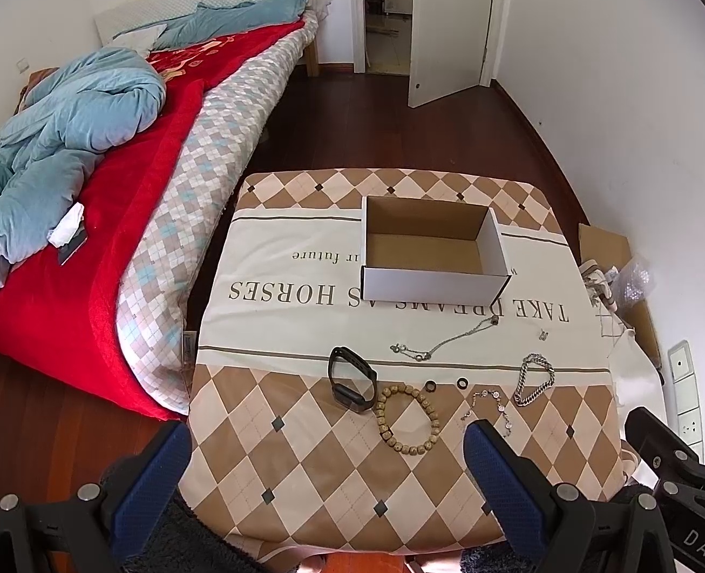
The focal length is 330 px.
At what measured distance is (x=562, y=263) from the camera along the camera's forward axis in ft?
1.535

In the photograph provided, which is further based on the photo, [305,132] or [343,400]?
[305,132]

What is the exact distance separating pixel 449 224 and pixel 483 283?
4.72 inches

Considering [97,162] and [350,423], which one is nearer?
[350,423]

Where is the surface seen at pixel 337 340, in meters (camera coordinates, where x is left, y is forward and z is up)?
(0.018, 0.393, -0.065)

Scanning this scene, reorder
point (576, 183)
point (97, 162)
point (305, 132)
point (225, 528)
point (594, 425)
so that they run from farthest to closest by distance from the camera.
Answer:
point (305, 132), point (576, 183), point (97, 162), point (594, 425), point (225, 528)

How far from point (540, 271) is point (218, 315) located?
1.555 ft

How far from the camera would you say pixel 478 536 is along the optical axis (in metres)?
0.263

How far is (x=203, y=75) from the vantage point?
85.1cm

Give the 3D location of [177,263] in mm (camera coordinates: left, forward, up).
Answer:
(277, 475, 42)

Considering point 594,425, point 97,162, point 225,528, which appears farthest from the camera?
point 97,162

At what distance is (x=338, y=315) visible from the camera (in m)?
0.413

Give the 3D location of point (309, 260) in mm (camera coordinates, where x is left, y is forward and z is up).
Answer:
(60, 460, 37)

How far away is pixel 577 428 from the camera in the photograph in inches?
12.75

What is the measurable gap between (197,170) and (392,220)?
0.397m

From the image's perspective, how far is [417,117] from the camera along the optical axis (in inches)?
61.32

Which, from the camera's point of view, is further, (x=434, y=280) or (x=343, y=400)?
(x=434, y=280)

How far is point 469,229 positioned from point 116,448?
101.8 cm

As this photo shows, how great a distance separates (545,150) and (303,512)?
68.29 inches

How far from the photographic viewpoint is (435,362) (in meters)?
0.378

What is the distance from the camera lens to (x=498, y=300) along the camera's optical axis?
42.5 cm

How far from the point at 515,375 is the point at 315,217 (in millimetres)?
365

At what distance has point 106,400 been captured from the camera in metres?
0.751
